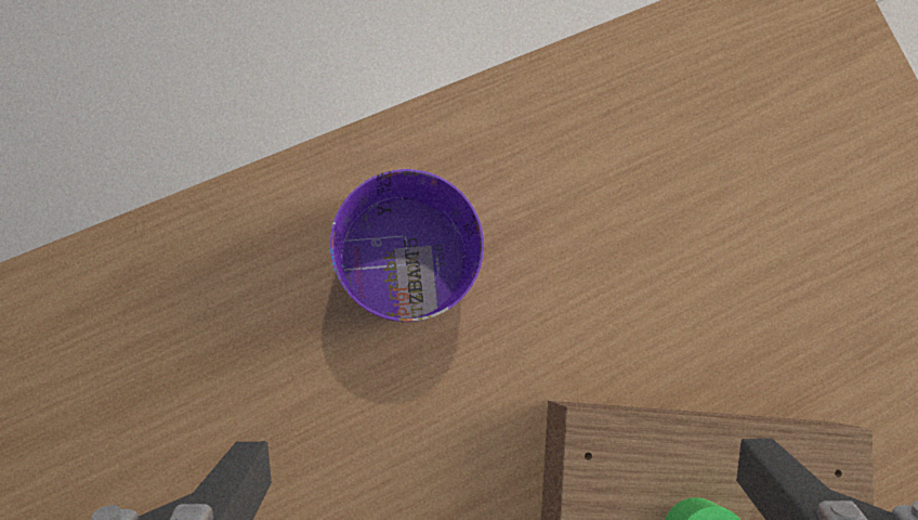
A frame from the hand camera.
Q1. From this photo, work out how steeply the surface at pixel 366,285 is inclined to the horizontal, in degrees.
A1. 0°

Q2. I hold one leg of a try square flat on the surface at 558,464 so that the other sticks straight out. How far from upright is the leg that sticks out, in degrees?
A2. 89°

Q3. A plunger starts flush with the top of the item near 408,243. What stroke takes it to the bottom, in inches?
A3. 2.0 inches

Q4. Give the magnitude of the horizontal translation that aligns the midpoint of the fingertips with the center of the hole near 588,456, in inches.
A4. 3.2 inches

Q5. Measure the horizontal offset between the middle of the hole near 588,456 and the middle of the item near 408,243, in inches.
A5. 5.4 inches

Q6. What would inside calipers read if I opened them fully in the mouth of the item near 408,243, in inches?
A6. 2.7 inches

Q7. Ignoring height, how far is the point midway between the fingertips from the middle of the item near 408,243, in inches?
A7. 3.0 inches

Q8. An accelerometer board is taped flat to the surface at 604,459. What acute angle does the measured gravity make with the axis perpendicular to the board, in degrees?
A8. 0°

